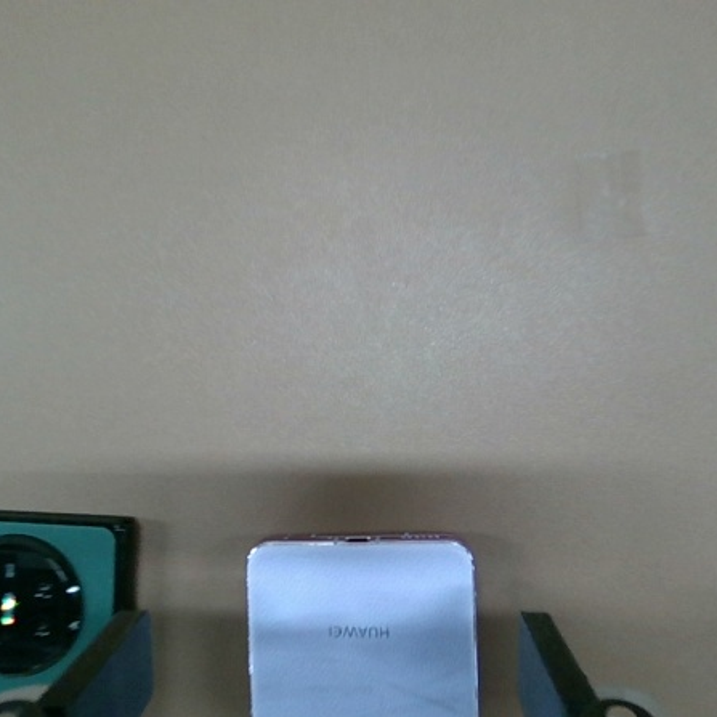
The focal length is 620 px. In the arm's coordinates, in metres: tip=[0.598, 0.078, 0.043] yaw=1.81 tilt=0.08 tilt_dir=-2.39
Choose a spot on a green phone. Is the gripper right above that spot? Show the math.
Green phone: at (8, 619)
Spot straight below the gripper: (342, 599)
Offset right in the picture ≈ -0.113 m
Offset up in the picture ≈ -0.012 m
Picture right, in the arm's axes = (cos(yaw), sin(yaw)) = (cos(1.81), sin(1.81)) = (-0.237, 0.972)
Picture up, in the arm's axes = (-sin(yaw), cos(yaw)) = (-0.972, -0.237)
Move = offset right * picture right + offset up * picture up = -0.113 * (-0.237, 0.972) + (-0.012) * (-0.972, -0.237) = (0.038, -0.107) m
Target = tip + move = (0.598, 0.078) + (0.038, -0.107) = (0.636, -0.029) m
Length of the move = sqrt(0.038^2 + (-0.107)^2) = 0.114 m
Lined up (within 0.02 m)? 0.114 >= 0.02, so no
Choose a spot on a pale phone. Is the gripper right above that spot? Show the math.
Pale phone: at (364, 650)
Spot straight below the gripper: (342, 599)
Offset right in the picture ≈ 0.007 m
Offset up in the picture ≈ -0.014 m
Picture right, in the arm's axes = (cos(yaw), sin(yaw)) = (cos(1.81), sin(1.81)) = (-0.237, 0.972)
Picture up, in the arm's axes = (-sin(yaw), cos(yaw)) = (-0.972, -0.237)
Move = offset right * picture right + offset up * picture up = 0.007 * (-0.237, 0.972) + (-0.014) * (-0.972, -0.237) = (0.012, 0.010) m
Target = tip + move = (0.598, 0.078) + (0.012, 0.010) = (0.610, 0.088) m
Length of the move = sqrt(0.012^2 + 0.010^2) = 0.016 m
Lined up (within 0.02 m)? 0.016 < 0.02, so yes
